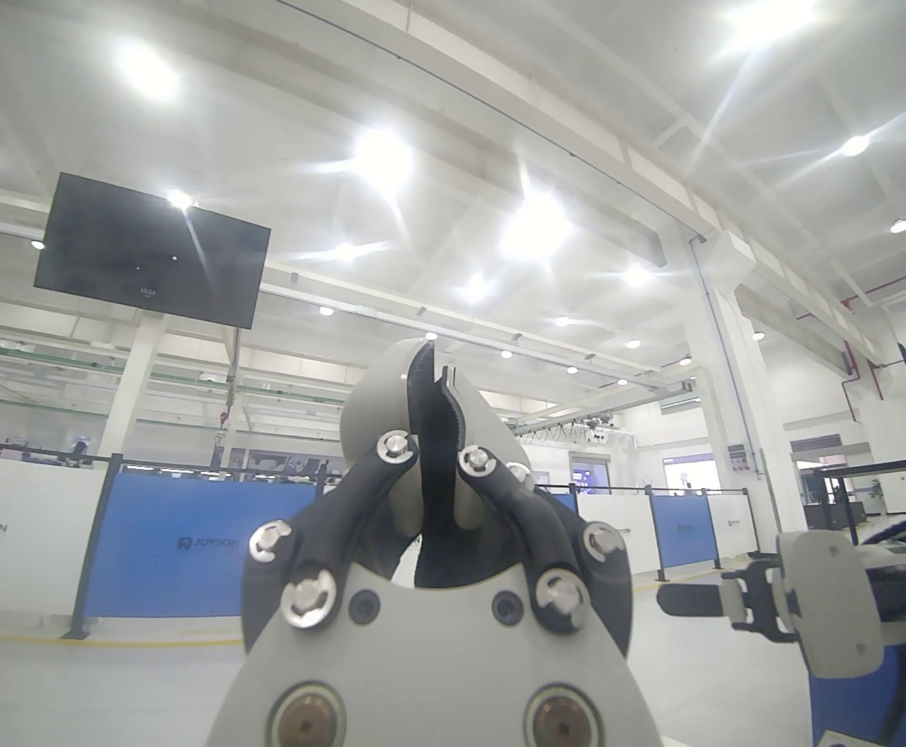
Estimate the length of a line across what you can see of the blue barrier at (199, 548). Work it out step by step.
Real size: about 94.2 cm
Endpoints: (195, 616), (204, 480)
Size in pixels = sqrt((204 - 195)^2 + (616 - 480)^2) = 136 px
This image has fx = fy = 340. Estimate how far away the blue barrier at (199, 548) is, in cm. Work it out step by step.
Distance from the camera = focal length * real size / size in pixels = 340 * 94.2 / 136 = 235.5 cm
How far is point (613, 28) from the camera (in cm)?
313.1
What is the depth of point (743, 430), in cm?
542.1
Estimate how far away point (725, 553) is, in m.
4.85
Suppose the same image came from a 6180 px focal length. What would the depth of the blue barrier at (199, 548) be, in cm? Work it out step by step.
Distance from the camera = focal length * real size / size in pixels = 6180 * 94.2 / 136 = 4280.6 cm
